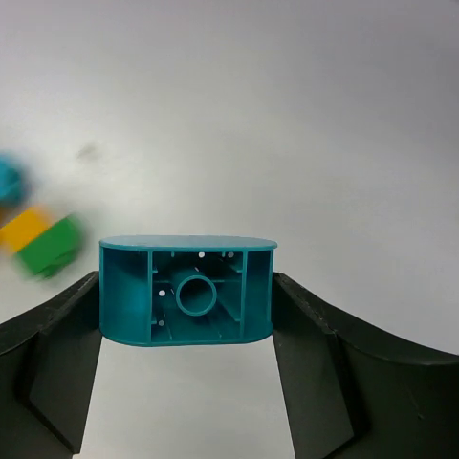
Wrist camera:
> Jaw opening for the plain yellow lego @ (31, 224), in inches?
0.7 inches
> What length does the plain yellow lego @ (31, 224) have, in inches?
1.3 inches
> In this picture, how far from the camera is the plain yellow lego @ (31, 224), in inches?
9.9 inches
